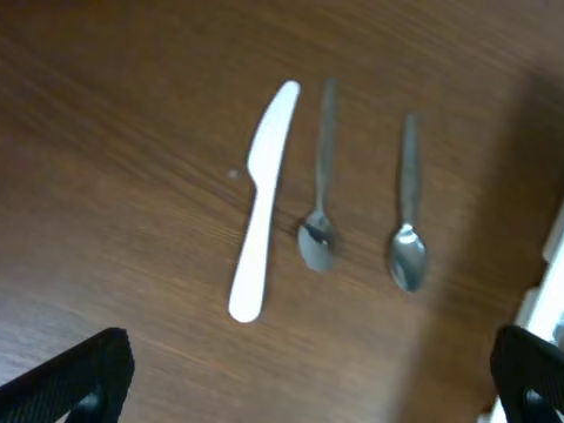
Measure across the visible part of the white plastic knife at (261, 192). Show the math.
True span ≈ 17.0 cm
Opposite edges: (239, 320), (280, 88)
Span in the image = sqrt((280 - 239)^2 + (320 - 88)^2) = 236 px
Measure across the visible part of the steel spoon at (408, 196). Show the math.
True span ≈ 13.3 cm
Opposite edges: (408, 113), (408, 290)
Span in the image = 290 - 113 = 177 px
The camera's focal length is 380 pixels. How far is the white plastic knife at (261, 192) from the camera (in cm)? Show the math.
Distance = focal length * true span / span in the image = 380 * 17.0 / 236 = 27.4 cm
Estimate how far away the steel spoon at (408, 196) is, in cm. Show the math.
Distance = focal length * true span / span in the image = 380 * 13.3 / 177 = 28.6 cm
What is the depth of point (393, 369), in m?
0.284
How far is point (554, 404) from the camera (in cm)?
7.3
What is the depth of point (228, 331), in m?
0.270
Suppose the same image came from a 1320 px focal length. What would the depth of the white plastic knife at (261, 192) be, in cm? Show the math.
Distance = focal length * true span / span in the image = 1320 * 17.0 / 236 = 95.1 cm
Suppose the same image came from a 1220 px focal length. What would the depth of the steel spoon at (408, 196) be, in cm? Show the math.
Distance = focal length * true span / span in the image = 1220 * 13.3 / 177 = 91.7 cm
